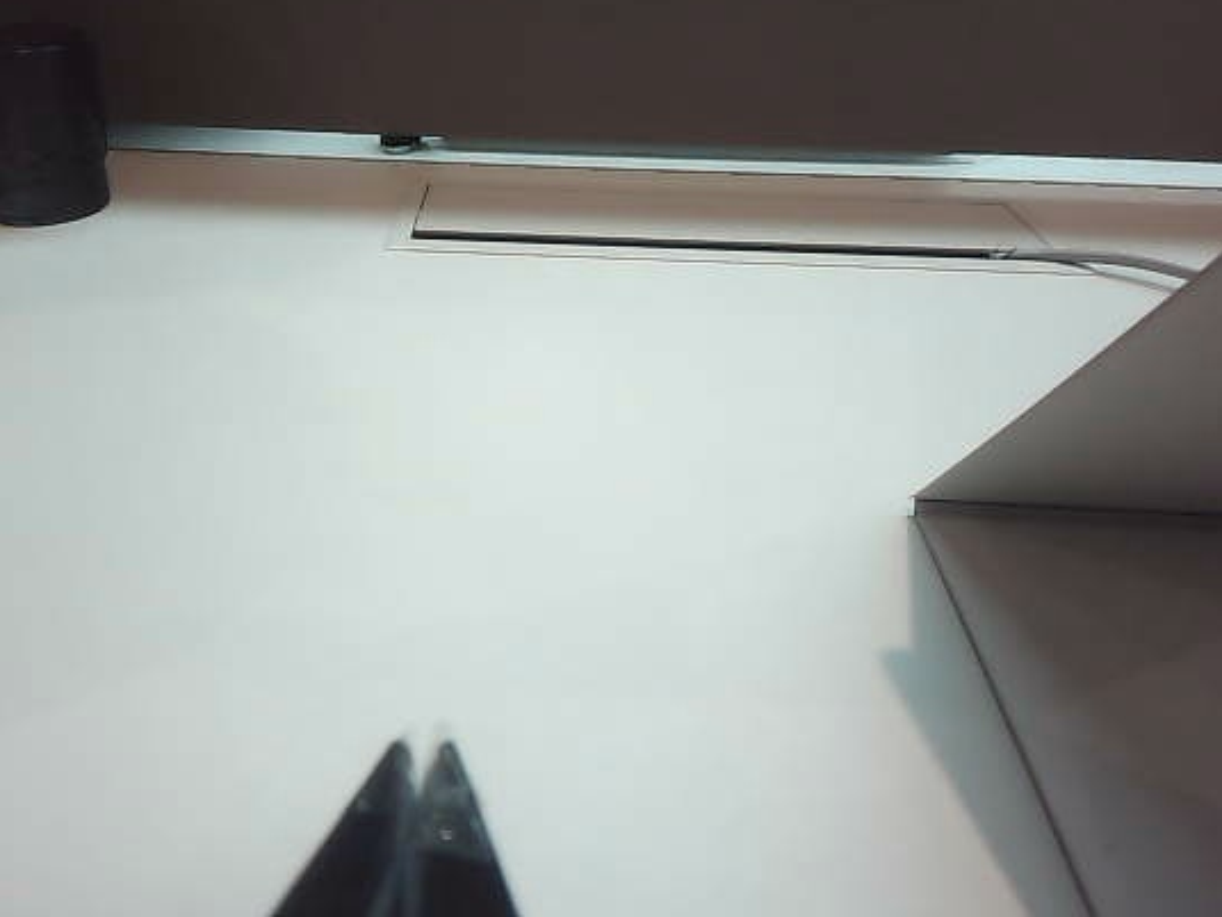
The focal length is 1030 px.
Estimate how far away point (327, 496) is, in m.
0.375
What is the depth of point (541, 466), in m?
0.395
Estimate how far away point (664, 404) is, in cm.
43.4
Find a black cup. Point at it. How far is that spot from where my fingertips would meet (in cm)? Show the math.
Where the fingertips would meet: pixel (432, 775), depth ≈ 21.8 cm
Black cup: pixel (35, 124), depth ≈ 55.8 cm
Ahead = object depth - fingertip depth = 55.8 - 21.8 = 34.0 cm
Right of the fingertips ≈ -24.3 cm
Down from the fingertips ≈ -21.9 cm
Straight-line distance = √(ahead² + right² + down²) = √(34.0² + (-24.3)² + (-21.9)²) = 47.2 cm
